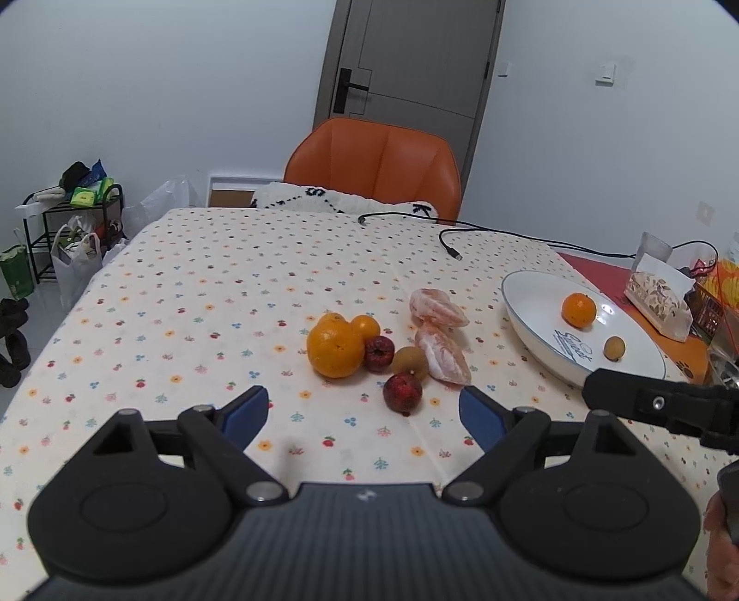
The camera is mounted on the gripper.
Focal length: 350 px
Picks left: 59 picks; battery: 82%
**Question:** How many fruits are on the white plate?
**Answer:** Two fruits

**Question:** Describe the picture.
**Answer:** A black gripper faces a table with a patterned cloth, holding various fruits, a plate and some cables, with a chair and a door behind it.

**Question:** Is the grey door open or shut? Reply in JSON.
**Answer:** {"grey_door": "shut"}

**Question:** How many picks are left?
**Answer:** There are 59 picks left.

**Question:** Depth-wise, how much farther is the orange chair at [374, 167] than the white plate at [531, 305]?
**Answer:** 0.559 meters.

